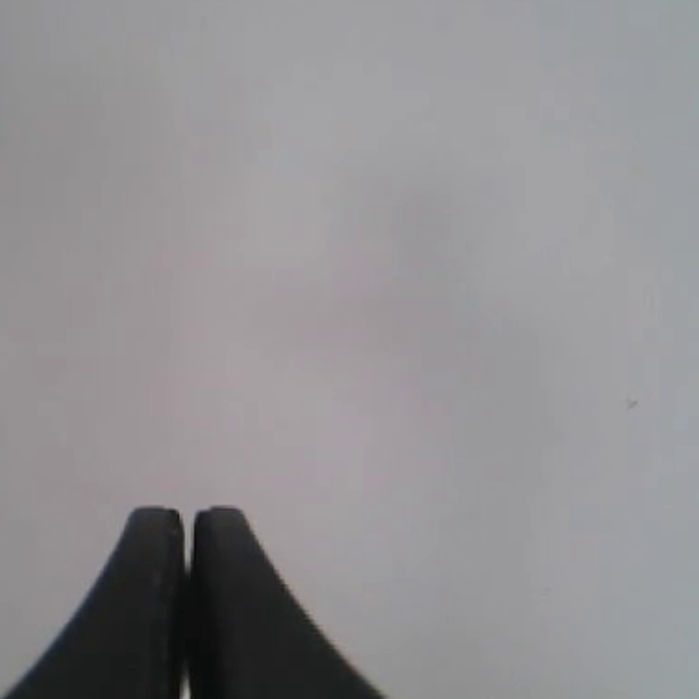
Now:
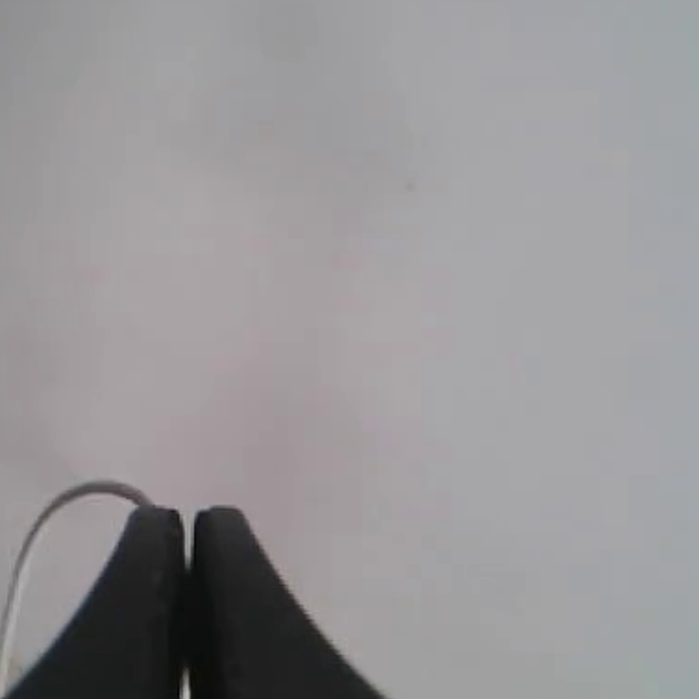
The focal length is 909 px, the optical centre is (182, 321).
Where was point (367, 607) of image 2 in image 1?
out of view
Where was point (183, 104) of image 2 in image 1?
[355, 298]
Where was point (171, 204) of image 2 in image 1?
[342, 410]
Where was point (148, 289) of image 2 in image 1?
[317, 509]
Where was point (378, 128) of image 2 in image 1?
[599, 320]
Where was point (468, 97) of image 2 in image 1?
out of view
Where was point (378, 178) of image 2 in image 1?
[603, 380]
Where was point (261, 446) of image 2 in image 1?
out of view
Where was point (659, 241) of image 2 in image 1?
out of view
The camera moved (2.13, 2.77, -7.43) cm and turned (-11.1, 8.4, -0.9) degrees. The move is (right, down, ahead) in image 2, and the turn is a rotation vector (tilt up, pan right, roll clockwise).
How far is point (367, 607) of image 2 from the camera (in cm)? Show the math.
In image 1: out of view, so can't triangulate
Depth ≈ 65.9 cm
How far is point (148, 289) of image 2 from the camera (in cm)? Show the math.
In image 1: (317, 509)
Lens distortion: small
Without the rotation = (317, 509) rotated by (11.1, -8.4, 0.9) degrees = (179, 330)
Shift in y = 330 - 289 = 41 px
Pixels from centre = 330 - 321 = 9 px
Depth = (focal length · move down - pixels from centre · move ahead) / shift = (909 · 2.77 - 9 · (-7.43)) / 41 = (2517.93 - (-66.87)) / 41 = 2584.8 / 41 = 63.0 cm
